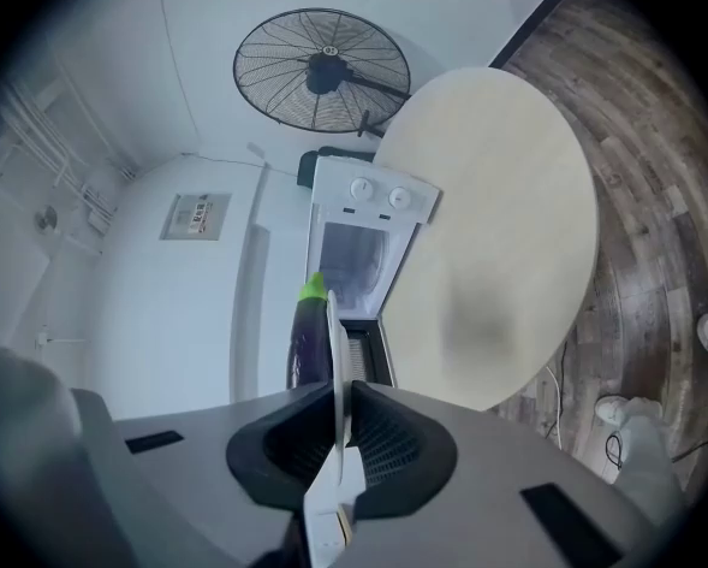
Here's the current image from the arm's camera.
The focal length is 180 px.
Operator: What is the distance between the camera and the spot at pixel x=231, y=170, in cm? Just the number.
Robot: 129
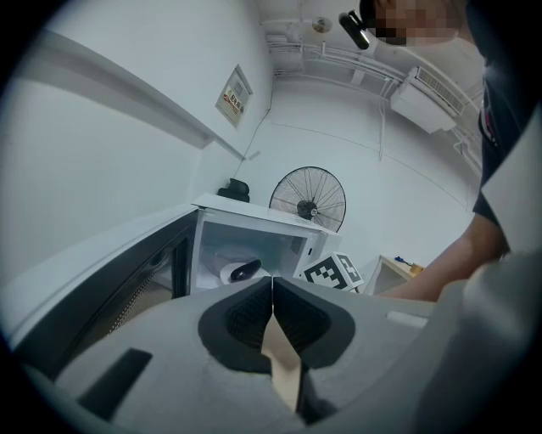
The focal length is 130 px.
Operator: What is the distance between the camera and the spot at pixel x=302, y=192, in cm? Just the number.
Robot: 116
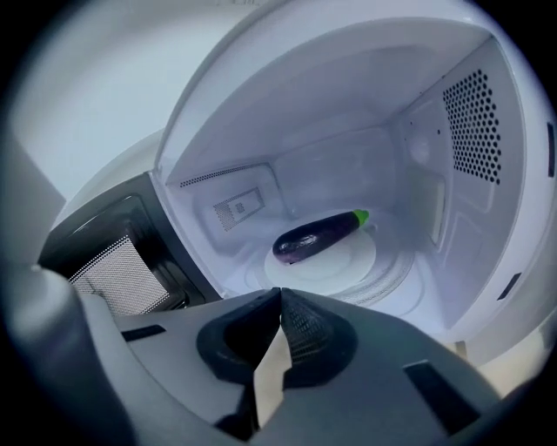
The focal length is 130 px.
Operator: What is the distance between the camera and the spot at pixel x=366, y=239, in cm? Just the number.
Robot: 19
